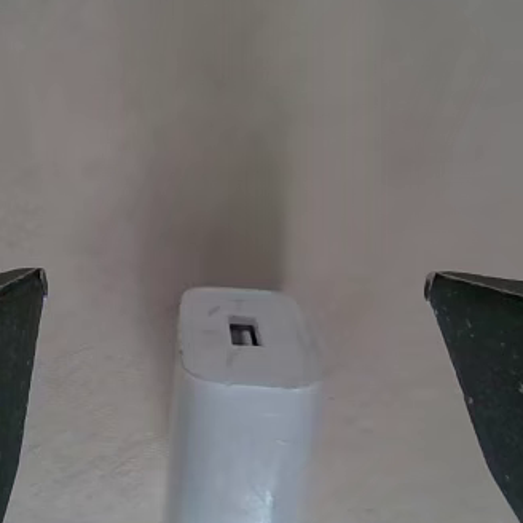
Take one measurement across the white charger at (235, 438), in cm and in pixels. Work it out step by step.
True size: about 2.2 cm
Edge pixels: (170, 434), (312, 444)
Size in the image = sqrt((312 - 170)^2 + (444 - 434)^2) = 142 px
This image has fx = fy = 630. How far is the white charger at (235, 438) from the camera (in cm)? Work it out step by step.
Distance from the camera = focal length * true size / size in the image = 630 * 2.2 / 142 = 9.8 cm
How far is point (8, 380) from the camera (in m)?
0.086
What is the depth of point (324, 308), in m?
0.137
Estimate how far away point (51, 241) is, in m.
0.133
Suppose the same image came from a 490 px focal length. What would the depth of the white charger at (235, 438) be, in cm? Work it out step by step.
Distance from the camera = focal length * true size / size in the image = 490 * 2.2 / 142 = 7.6 cm
